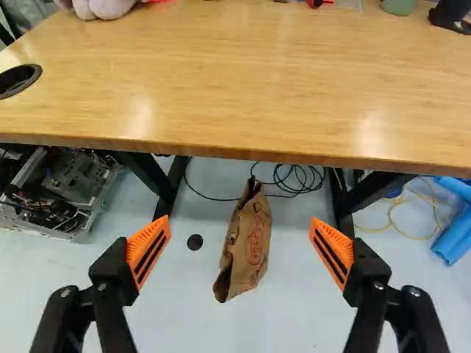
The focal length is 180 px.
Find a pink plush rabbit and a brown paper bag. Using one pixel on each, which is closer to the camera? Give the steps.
Pink plush rabbit: at (87, 10), depth ≈ 33.9 cm
Brown paper bag: at (244, 257), depth ≈ 56.6 cm
Compare the depths: 33.9 < 56.6
Closer to the camera: pink plush rabbit
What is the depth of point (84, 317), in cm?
10.2
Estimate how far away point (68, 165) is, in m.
0.683
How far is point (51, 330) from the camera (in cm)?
7.8
